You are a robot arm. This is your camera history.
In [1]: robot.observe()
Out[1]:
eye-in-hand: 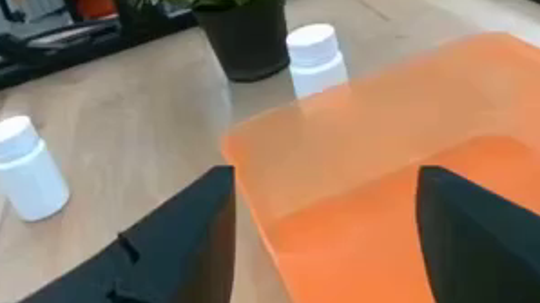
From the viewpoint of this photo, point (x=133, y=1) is twenty-eight inches away.
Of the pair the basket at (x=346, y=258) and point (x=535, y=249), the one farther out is the basket at (x=346, y=258).
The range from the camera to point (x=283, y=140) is fourteen inches.
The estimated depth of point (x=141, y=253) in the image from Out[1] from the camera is three inches.
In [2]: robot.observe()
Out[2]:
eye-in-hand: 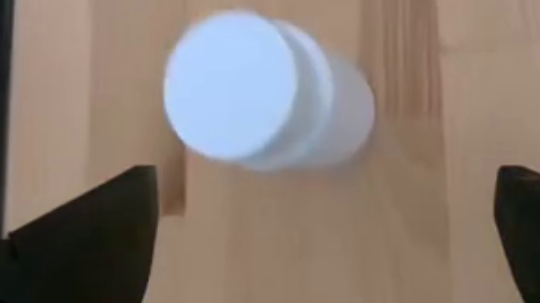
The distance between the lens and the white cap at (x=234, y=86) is five inches.
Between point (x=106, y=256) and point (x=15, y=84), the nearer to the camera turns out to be point (x=106, y=256).
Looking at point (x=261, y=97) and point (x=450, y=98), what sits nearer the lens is point (x=261, y=97).
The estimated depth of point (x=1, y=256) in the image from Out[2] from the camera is three inches.
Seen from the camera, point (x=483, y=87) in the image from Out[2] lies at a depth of seven inches.
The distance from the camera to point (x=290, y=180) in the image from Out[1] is fourteen inches.
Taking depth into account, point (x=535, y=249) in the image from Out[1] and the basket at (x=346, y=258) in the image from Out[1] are eight inches apart.
